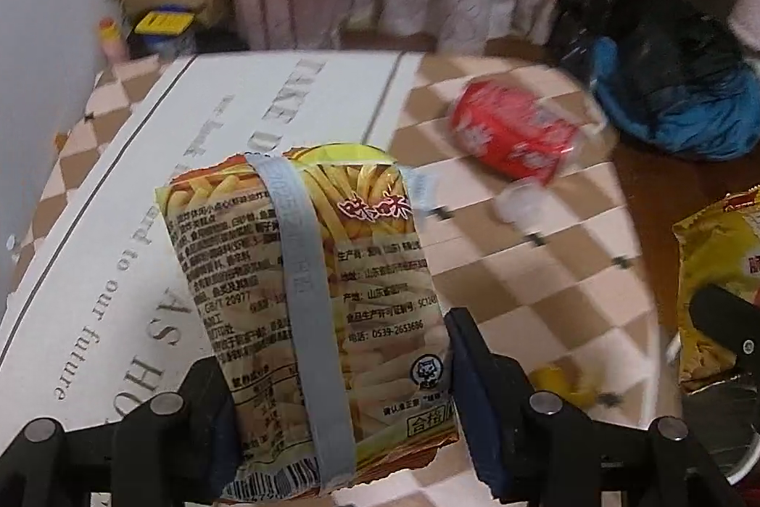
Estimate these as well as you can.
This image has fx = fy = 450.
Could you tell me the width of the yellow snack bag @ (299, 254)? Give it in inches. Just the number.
2.1
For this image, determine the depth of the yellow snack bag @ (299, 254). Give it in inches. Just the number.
3.7
